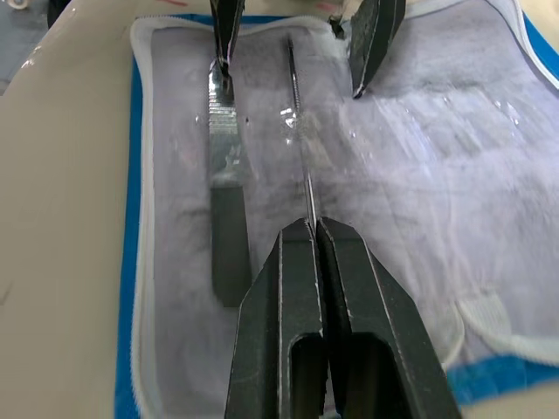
1. How far away from the viewer does the spot at (521, 64) sit, in millimeters? Say it as you would aloud.
one hundred fifty-eight millimetres
2. Give me the depth of the spot at (166, 168). (Unit: millimeters) Say it as you would aloud.
one hundred eight millimetres
3. Which one is closer up, the spot at (417, 215) or the spot at (522, 127)?
the spot at (417, 215)
